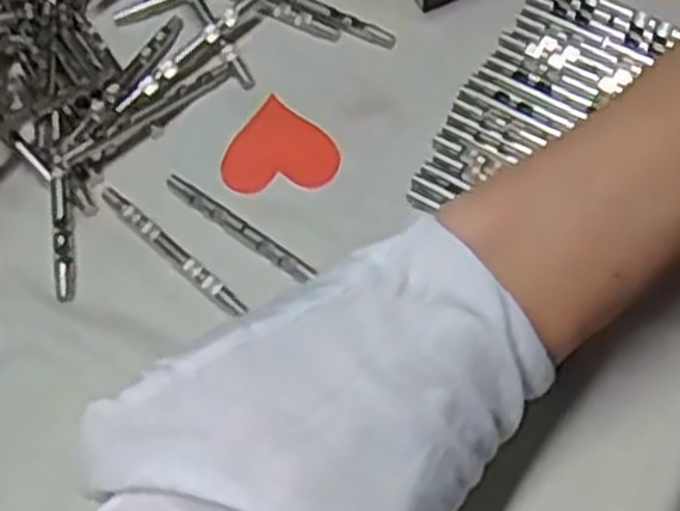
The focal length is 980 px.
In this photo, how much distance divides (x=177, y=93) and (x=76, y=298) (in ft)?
0.276

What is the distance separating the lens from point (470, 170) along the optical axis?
12.98 inches

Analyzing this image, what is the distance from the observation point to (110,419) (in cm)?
21.9

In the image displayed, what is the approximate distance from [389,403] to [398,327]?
0.066 ft

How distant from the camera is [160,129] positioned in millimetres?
351

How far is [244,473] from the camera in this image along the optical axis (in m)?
0.209

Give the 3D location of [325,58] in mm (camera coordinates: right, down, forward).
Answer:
(-5, -73, 364)

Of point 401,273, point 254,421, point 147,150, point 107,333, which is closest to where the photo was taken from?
point 254,421

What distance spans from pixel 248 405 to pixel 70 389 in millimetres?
103

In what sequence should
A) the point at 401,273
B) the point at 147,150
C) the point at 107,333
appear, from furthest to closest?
the point at 147,150 → the point at 107,333 → the point at 401,273

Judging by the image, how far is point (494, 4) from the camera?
36.9 centimetres

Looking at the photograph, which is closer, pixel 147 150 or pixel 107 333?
pixel 107 333

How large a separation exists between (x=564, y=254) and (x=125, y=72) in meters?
0.187

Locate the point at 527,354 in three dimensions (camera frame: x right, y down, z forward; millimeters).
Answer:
(46, 24, 241)

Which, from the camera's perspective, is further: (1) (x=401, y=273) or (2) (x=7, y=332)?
(2) (x=7, y=332)

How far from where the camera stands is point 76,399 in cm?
30.1

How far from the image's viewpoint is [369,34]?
0.367 m

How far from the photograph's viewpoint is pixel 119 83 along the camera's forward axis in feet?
1.173

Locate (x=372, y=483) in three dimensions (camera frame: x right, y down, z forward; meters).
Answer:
(0.007, 0.049, 0.213)

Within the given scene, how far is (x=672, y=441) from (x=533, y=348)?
0.071 metres

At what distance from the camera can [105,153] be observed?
1.141ft

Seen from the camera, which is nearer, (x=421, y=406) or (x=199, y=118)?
(x=421, y=406)

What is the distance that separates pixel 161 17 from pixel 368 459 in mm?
219
